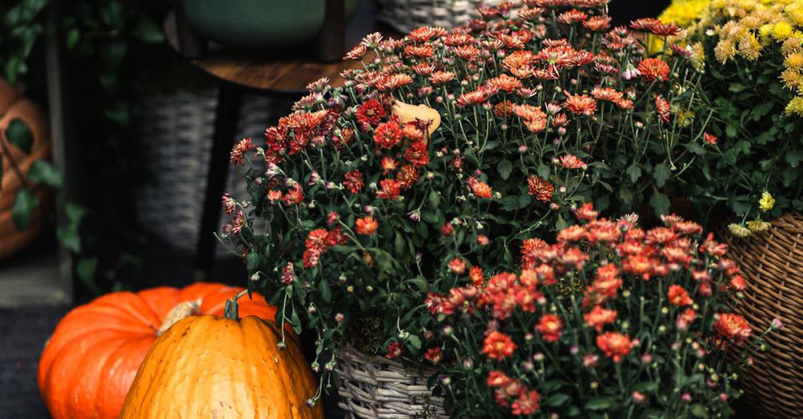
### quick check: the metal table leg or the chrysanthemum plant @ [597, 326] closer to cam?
the chrysanthemum plant

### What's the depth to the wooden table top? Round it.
1.8 m

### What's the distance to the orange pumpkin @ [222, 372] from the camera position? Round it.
1.5 m

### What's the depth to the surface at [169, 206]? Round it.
2.2 m

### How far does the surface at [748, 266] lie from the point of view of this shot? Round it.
1.5 m

